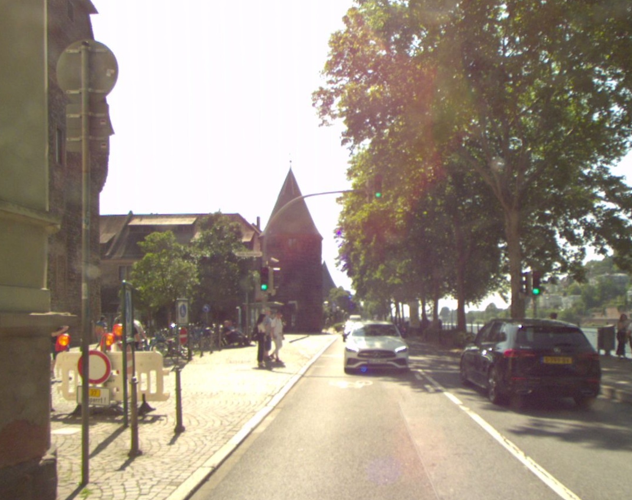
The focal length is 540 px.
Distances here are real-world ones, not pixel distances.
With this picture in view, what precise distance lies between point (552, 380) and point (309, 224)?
5908 centimetres

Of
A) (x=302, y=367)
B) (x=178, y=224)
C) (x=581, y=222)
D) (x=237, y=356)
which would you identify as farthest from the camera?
(x=178, y=224)

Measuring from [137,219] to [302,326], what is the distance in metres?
28.9

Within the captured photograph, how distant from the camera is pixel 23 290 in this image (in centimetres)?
427

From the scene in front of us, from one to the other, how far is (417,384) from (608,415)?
18.9 feet

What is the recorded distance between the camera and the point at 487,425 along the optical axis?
797cm

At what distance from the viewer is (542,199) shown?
75.9 ft

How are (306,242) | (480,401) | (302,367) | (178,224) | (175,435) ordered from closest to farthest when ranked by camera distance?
(175,435), (480,401), (302,367), (306,242), (178,224)

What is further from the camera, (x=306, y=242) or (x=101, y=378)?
(x=306, y=242)

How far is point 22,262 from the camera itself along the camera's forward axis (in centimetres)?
430

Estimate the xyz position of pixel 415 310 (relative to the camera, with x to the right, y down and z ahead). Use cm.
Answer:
(1200, 726, 6184)

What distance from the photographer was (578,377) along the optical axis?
7797 mm

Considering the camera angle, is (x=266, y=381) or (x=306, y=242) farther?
(x=306, y=242)

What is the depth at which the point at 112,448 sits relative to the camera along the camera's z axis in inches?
281

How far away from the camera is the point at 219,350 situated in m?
24.6

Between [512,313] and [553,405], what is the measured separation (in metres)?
14.8

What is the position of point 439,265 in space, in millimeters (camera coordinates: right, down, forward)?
(10870, 1464, 45544)

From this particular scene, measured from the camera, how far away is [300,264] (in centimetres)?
6446

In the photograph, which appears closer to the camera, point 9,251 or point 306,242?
point 9,251

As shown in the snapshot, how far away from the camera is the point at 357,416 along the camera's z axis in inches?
351

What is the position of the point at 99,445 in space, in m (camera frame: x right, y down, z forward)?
(-2.90, 2.69, 7.29)

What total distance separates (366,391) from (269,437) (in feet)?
15.7

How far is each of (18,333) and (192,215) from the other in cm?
7385
